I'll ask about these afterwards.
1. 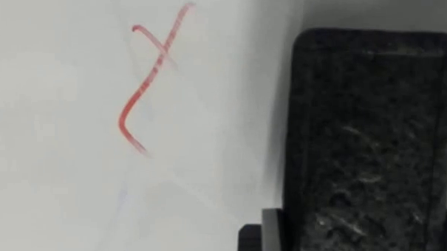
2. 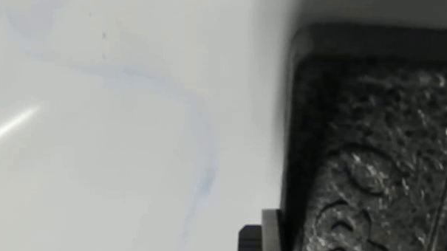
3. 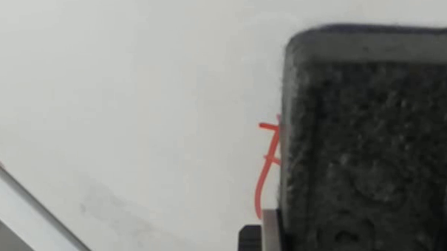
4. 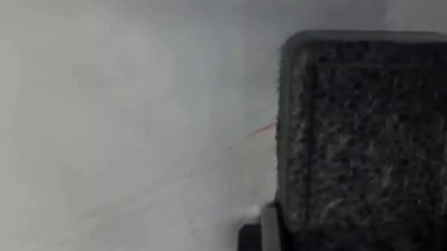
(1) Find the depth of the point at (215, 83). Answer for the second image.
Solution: The point at (215, 83) sits about 17.2 cm away.
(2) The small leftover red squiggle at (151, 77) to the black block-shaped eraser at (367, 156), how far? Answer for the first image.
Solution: Approximately 8.5 cm.
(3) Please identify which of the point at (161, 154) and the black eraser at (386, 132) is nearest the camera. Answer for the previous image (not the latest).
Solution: The black eraser at (386, 132) is closer.
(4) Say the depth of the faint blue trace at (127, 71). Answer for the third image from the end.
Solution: Roughly 17.5 cm from the viewpoint.
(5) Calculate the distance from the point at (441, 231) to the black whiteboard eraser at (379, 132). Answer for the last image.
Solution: I'd say 3.6 cm.
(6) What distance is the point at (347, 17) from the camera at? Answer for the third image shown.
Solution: It's roughly 15.0 cm from the lens.
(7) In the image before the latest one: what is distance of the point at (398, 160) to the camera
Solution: 12.9 cm.
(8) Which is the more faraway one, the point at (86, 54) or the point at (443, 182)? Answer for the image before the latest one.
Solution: The point at (86, 54) is further away.
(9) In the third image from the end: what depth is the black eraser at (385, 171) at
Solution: 13.3 cm.
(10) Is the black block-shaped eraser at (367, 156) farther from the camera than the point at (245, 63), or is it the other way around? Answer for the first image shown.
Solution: The point at (245, 63) is farther.
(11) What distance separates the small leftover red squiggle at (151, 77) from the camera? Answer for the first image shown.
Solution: Looks like 19.2 cm.
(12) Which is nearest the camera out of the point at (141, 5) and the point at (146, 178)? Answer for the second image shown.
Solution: The point at (141, 5), it seems.
